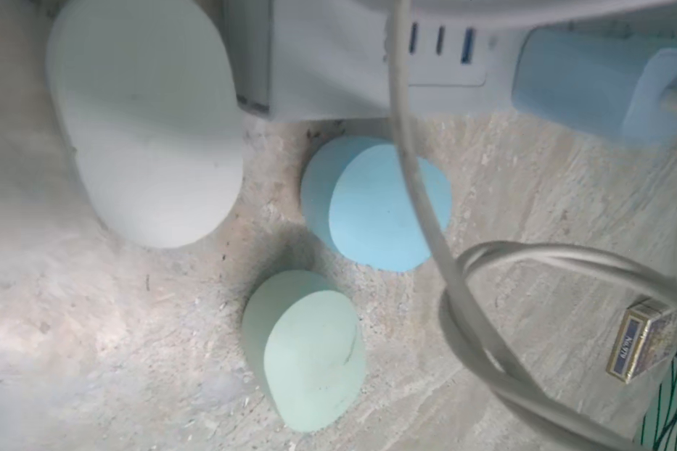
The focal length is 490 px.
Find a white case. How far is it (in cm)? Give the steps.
Location: (148, 112)
Endpoints: (65, 134), (234, 88)
Apparent size = √((234 - 65)² + (134 - 88)²) = 175 px
True size ≈ 4.0 cm
Distance = focal length × true size / apparent size = 490 × 4.0 / 175 = 11.2 cm
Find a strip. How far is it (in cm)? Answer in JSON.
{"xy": [329, 58], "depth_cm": 12.9}
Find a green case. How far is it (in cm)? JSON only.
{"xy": [308, 352], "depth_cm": 17.0}
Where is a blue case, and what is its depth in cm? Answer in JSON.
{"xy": [380, 210], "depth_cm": 16.8}
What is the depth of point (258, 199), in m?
0.167
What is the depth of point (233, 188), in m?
0.134
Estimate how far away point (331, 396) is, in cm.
18.5
